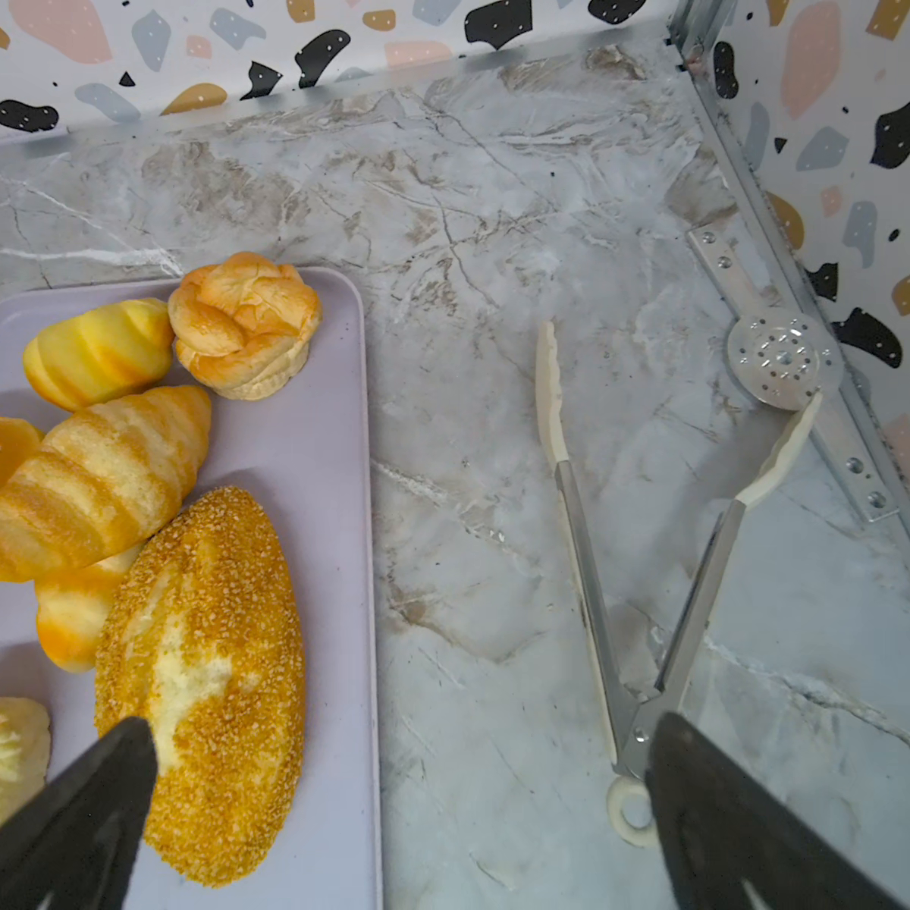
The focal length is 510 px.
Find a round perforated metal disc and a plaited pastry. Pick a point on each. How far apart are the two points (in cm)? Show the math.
Round perforated metal disc: at (784, 355), depth ≈ 31.5 cm
Plaited pastry: at (243, 305), depth ≈ 30.3 cm
Offset in the image plane ≈ 33.2 cm
Depth offset = 31.5 − 30.3 = 1.2 cm
Distance = √(offset in the image plane² + depth offset²) = √(33.2² + 1.2²) = 33.2 cm
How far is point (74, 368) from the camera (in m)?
0.275
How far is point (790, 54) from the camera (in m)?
0.371
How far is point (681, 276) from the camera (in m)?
0.341
